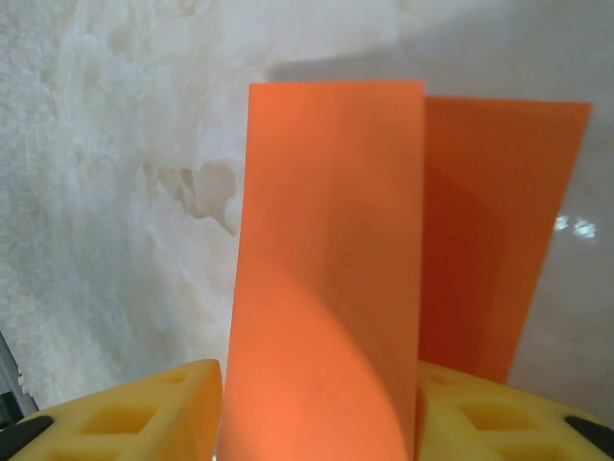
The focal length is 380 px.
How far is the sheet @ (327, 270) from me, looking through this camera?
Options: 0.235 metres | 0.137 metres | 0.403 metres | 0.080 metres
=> 0.080 metres
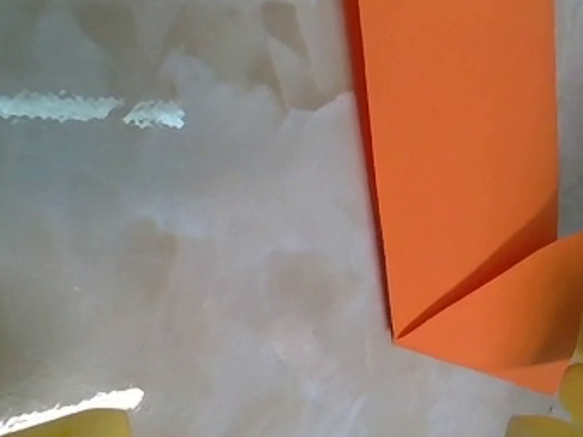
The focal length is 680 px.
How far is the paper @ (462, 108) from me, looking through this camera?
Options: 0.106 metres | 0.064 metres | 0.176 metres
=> 0.176 metres
